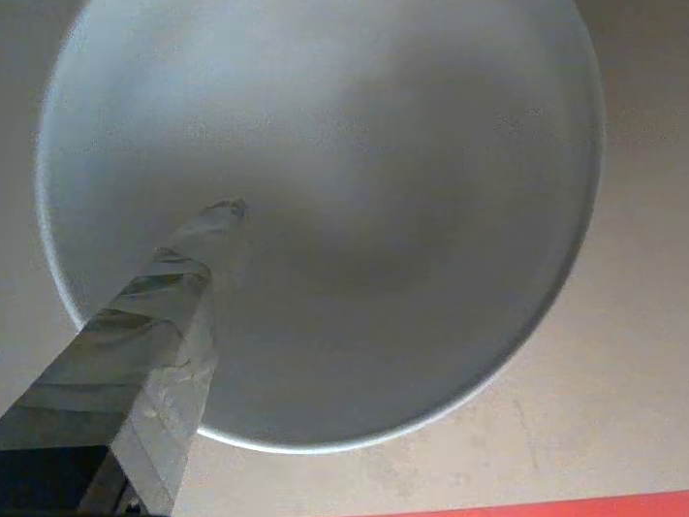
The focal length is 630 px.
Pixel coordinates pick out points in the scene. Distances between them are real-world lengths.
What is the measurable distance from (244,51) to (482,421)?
4.48 inches

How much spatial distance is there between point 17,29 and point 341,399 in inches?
7.16

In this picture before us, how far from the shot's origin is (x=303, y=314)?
0.156m

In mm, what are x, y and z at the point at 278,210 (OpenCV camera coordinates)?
(-17, -13, 171)

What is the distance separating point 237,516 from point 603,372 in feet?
0.371

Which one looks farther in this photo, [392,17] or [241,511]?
[241,511]

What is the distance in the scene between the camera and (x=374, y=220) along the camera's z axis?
0.171 m

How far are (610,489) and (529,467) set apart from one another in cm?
2.1

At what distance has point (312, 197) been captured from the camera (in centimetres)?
17.3

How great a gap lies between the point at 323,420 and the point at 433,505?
65 mm

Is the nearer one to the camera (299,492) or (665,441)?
(665,441)

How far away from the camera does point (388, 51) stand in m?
0.160

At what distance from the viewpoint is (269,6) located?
0.155 m

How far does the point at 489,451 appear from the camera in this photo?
16.4 centimetres

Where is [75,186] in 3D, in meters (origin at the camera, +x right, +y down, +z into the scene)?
(-0.058, -0.016, 0.145)

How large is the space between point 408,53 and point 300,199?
0.048m

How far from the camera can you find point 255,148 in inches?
6.66

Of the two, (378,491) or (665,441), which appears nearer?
(665,441)

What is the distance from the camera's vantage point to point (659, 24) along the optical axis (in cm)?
15.4

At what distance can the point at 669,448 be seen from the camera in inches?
5.82

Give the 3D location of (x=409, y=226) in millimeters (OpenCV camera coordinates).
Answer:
(18, -9, 166)
